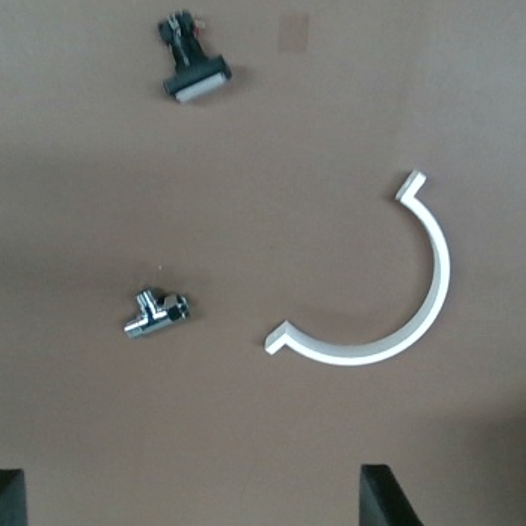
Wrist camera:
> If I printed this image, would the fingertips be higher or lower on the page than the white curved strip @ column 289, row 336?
The fingertips are lower in the image.
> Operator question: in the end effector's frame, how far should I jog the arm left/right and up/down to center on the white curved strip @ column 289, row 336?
It's 5.8 centimetres right and 3.0 centimetres down.
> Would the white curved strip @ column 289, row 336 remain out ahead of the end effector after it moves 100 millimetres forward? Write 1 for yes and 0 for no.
1
